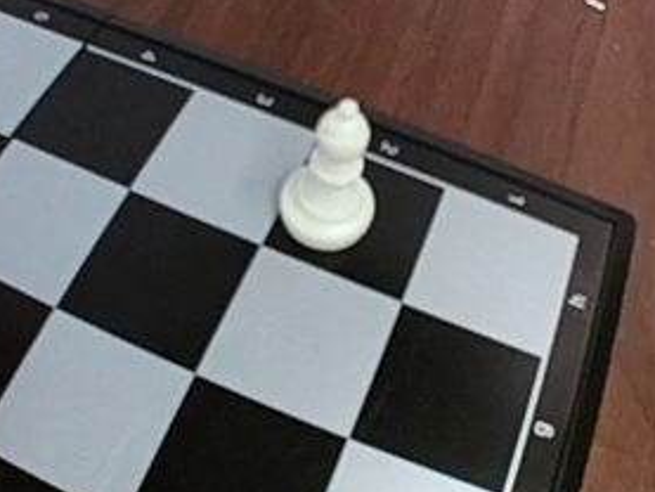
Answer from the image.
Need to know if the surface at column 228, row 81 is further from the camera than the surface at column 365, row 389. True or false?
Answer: true
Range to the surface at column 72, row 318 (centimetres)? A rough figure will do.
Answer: 15
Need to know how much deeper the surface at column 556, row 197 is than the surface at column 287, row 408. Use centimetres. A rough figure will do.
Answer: 3
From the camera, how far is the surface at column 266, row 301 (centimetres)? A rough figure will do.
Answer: 16
